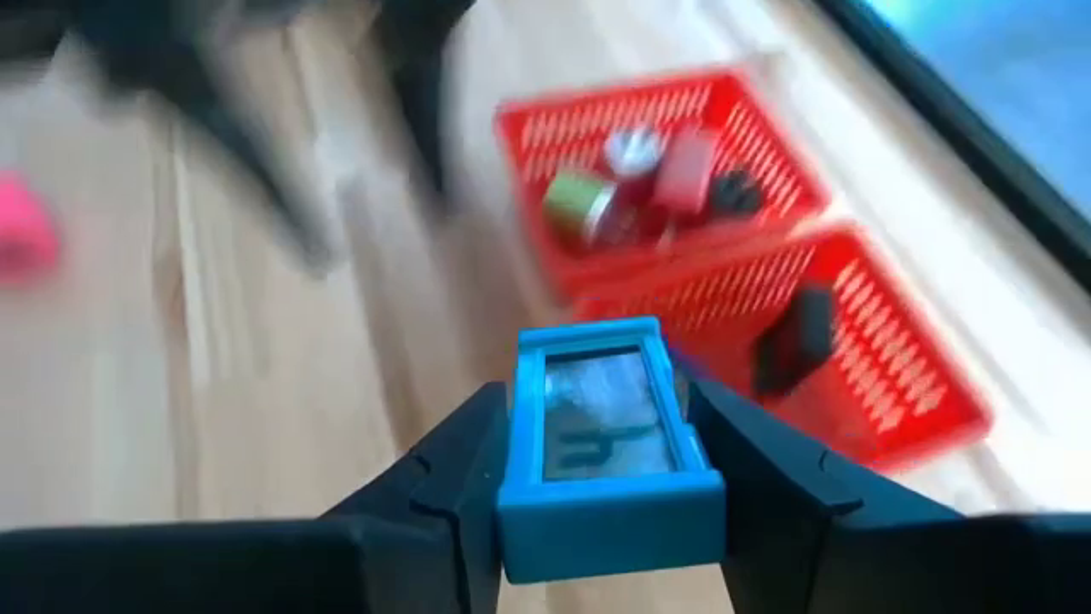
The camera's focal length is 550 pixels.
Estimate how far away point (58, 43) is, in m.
0.13
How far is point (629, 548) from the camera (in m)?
0.08
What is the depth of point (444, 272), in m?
0.32
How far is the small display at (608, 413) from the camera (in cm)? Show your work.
Actual size ≈ 2.1 cm
Edges: (545, 421), (657, 408)
Size in the image = √((657 - 545)² + (421 - 408)²) = 113 px
Depth = focal length × actual size / size in the image = 550 × 2.1 / 113 = 10.2 cm
